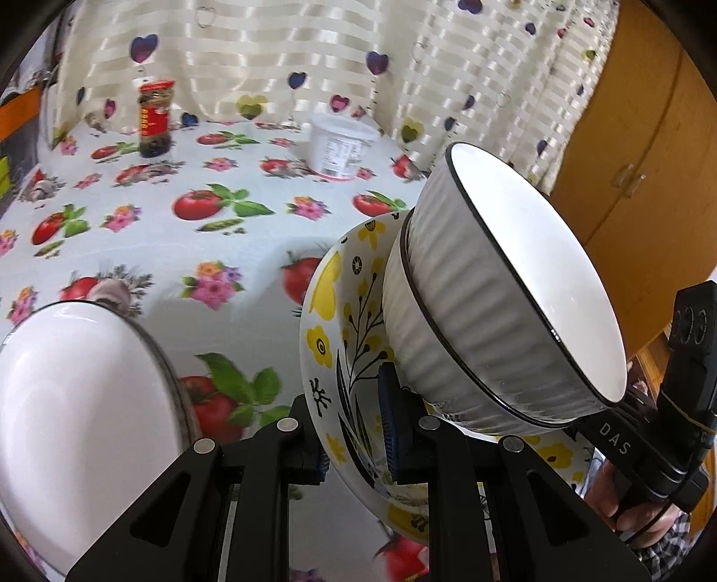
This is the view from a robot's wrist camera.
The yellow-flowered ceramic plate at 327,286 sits 0.11 metres from the camera.
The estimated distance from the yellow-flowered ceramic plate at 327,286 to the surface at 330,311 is 0.01 metres.
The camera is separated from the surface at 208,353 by 0.18 metres.
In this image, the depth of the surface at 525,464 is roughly 0.05 metres.
